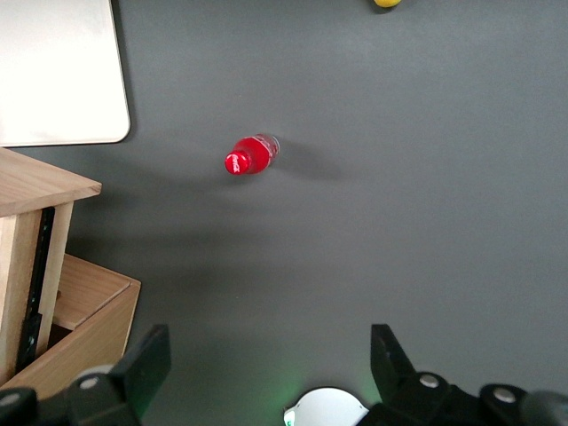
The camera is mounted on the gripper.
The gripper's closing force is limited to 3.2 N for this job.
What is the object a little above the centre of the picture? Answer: It is a small red bottle lying on its side.
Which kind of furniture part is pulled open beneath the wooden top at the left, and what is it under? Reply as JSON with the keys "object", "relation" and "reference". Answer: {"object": "wooden drawer", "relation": "under", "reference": "wooden top"}
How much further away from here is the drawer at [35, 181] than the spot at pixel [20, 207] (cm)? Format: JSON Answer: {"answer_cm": 5.2}
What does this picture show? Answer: A grey surface seen from a robot's wrist or gripper camera, with a small red object lying on it, wooden furniture at the left, a white panel at the upper left and black gripper parts along the bottom.
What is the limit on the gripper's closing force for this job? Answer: The closing force is limited to 3.2 N.
